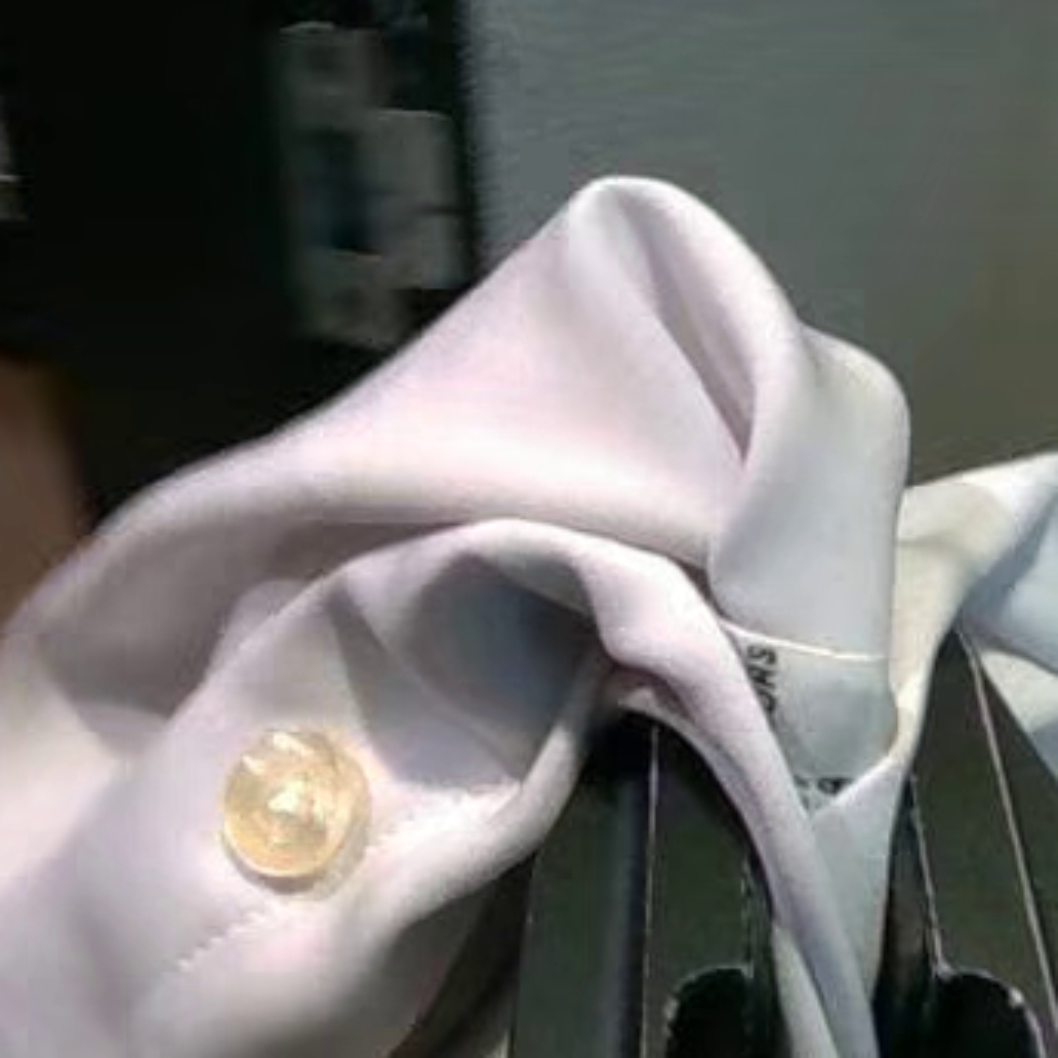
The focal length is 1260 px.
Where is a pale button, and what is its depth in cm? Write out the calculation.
Pixel: (293, 804)
Opposite edges: (295, 730), (295, 890)
Apparent size = 890 - 730 = 160 px
Physical size ≈ 1.1 cm
Distance = focal length · physical size / apparent size = 1260 · 1.1 / 160 = 8.7 cm
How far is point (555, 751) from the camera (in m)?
0.08
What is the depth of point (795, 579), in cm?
7.7
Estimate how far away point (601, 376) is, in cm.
9.2
